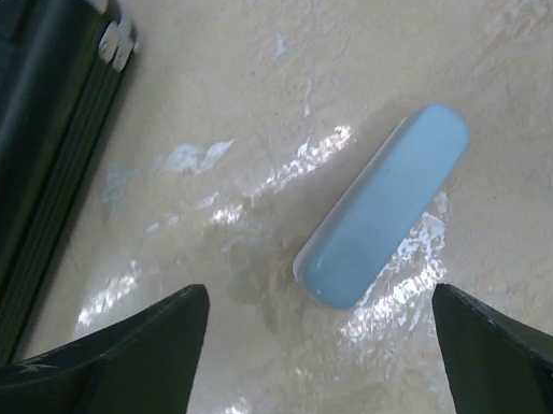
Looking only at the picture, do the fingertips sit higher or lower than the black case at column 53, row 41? lower
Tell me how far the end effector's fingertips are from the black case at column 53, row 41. 0.128 m
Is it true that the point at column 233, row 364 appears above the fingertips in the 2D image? no
